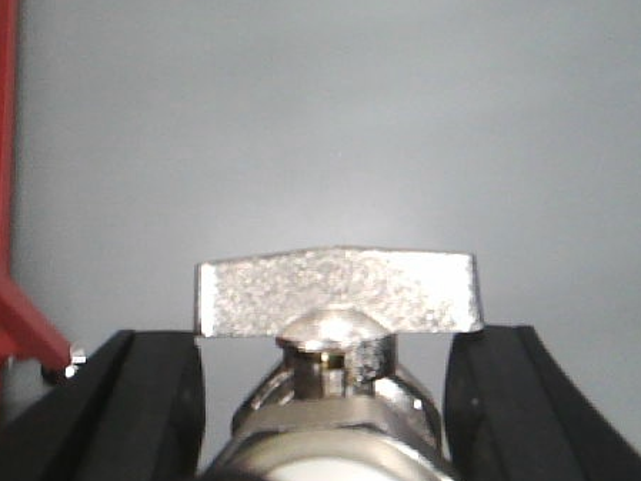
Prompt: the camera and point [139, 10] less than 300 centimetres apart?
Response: Yes.

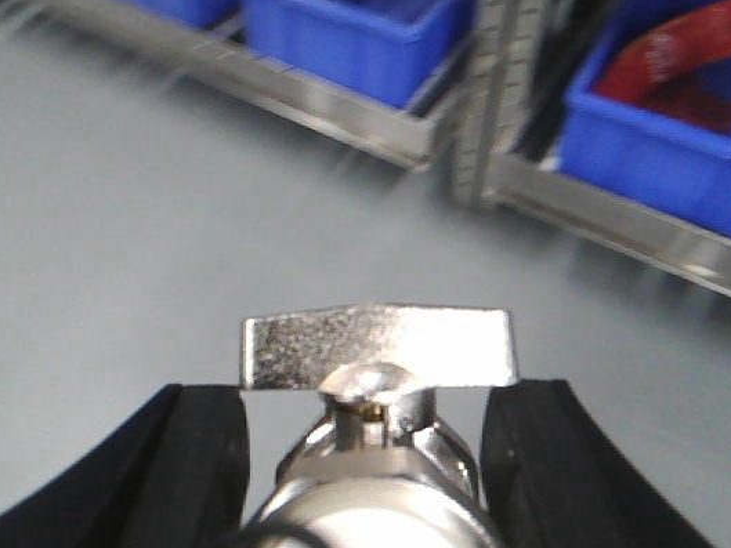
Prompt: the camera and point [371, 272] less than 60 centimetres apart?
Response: No.

